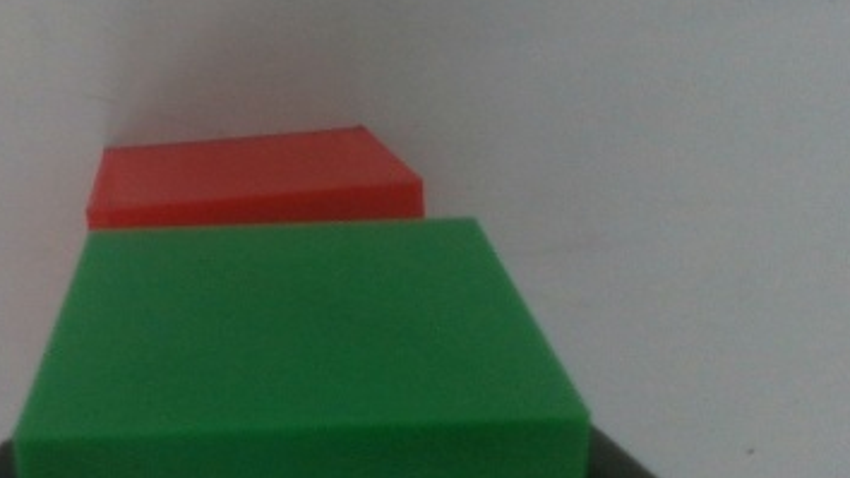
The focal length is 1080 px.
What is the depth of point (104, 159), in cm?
18.3
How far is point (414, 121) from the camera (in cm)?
19.3
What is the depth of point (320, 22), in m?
0.187
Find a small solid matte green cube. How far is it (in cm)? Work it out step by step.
Location: (298, 445)
Edge pixels: (15, 445), (587, 445)
Apparent size = 587 - 15 = 572 px
Real size: about 5.1 cm
Distance from the camera = focal length * real size / apparent size = 1080 * 5.1 / 572 = 9.6 cm
